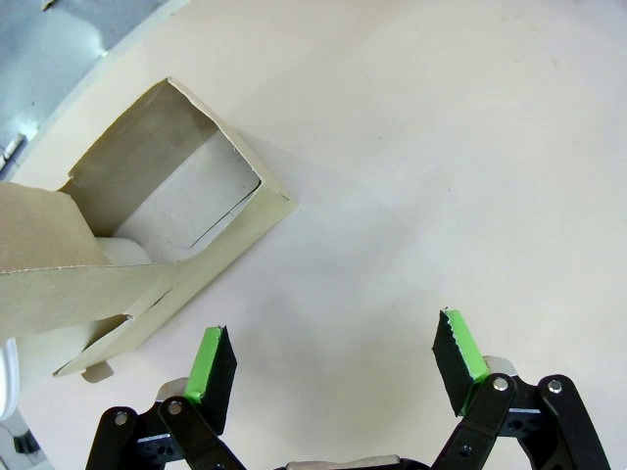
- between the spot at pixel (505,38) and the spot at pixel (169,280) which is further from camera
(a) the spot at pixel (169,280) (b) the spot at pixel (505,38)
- (b) the spot at pixel (505,38)
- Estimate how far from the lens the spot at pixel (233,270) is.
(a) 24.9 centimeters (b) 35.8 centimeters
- (a) 24.9 centimeters
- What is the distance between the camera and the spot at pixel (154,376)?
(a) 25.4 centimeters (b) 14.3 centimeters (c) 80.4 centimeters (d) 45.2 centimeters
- (a) 25.4 centimeters
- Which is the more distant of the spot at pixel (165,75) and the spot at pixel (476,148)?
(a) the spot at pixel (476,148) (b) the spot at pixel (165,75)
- (b) the spot at pixel (165,75)
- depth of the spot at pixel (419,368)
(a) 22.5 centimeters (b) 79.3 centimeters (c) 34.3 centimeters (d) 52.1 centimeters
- (a) 22.5 centimeters
